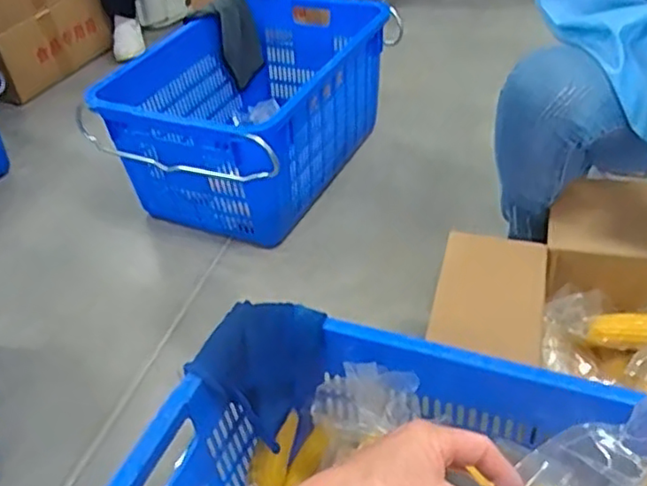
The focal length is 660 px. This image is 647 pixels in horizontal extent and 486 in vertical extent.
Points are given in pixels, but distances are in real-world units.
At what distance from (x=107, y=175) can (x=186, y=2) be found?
99.0 cm

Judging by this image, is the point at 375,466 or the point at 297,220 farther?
the point at 297,220

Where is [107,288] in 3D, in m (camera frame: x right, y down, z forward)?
(-0.412, 0.086, 1.236)

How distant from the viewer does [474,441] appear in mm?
397

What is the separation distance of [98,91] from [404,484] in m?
1.134

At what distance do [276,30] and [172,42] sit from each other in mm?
300

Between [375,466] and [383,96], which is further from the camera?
[383,96]

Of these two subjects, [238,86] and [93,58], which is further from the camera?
[93,58]

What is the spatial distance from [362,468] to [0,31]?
1773 mm

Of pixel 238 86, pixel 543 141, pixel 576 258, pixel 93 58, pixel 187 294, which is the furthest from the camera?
pixel 93 58

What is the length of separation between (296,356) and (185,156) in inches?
23.61

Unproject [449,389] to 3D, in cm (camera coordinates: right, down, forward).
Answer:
(14.2, 16.5, 73.9)

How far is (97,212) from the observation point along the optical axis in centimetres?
148.6

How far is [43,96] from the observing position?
6.641ft

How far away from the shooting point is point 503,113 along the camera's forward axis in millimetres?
879

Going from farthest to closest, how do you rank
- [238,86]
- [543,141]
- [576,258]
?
[238,86]
[576,258]
[543,141]

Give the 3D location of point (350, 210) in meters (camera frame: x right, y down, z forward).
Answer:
(0.058, -0.071, 1.433)

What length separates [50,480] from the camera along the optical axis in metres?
1.031

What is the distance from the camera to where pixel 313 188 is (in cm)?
142.6

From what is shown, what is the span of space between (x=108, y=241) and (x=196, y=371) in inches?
32.67

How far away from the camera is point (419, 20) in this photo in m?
2.040

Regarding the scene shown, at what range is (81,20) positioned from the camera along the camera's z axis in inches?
76.20

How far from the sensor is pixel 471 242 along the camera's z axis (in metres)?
0.926
